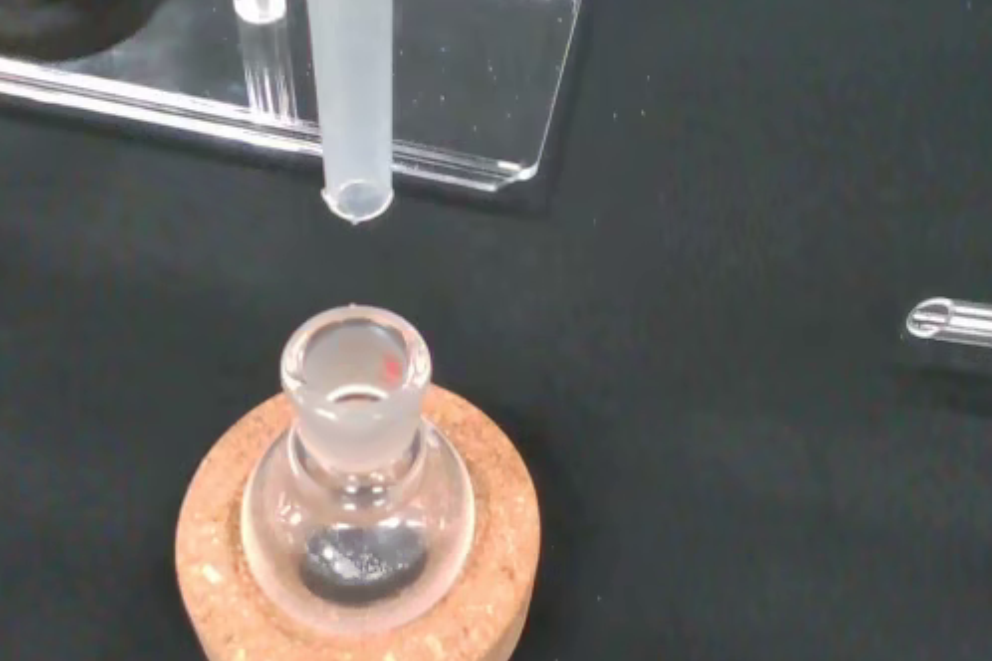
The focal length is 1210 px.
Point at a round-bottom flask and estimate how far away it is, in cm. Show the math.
Pixel: (359, 496)
Edges: (255, 469), (465, 469)
Size in pixels = 465 - 255 = 210 px
Actual size: about 4.5 cm
Depth = focal length * actual size / size in pixels = 1210 * 4.5 / 210 = 25.9 cm
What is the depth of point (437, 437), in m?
0.271
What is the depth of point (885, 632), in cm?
29.9
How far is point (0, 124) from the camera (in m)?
0.375
